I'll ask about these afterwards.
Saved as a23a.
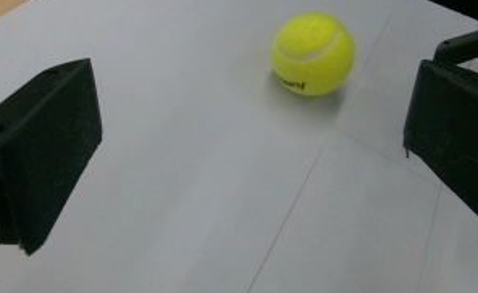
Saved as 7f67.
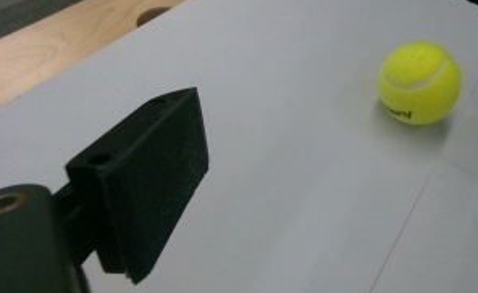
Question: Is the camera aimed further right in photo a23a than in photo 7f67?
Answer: yes

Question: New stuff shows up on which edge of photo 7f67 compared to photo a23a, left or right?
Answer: left

